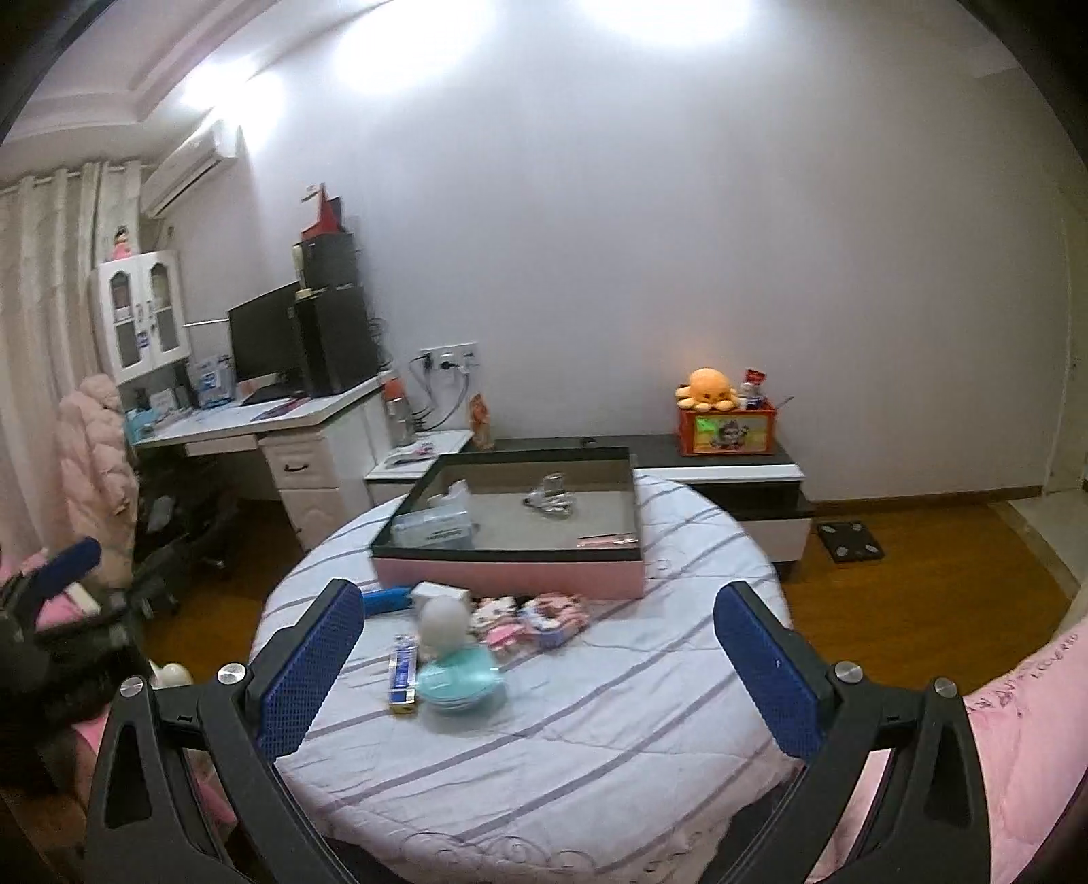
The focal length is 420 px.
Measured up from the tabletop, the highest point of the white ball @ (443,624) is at 5.8 cm.
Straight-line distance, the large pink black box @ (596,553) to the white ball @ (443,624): 14.7 cm.
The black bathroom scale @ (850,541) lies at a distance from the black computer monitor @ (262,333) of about 259.7 cm.
